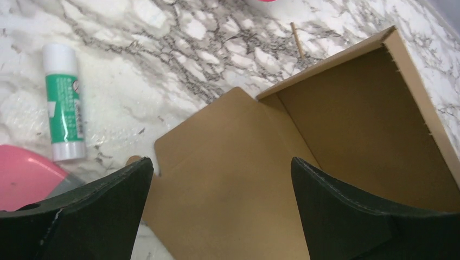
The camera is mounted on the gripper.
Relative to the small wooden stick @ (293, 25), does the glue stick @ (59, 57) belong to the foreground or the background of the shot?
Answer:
the foreground
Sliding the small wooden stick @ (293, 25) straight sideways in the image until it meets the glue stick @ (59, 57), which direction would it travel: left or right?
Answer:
left
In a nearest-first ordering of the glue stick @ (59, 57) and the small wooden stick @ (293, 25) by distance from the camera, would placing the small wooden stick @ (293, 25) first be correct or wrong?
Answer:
wrong
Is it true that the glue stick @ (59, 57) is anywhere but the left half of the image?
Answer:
no
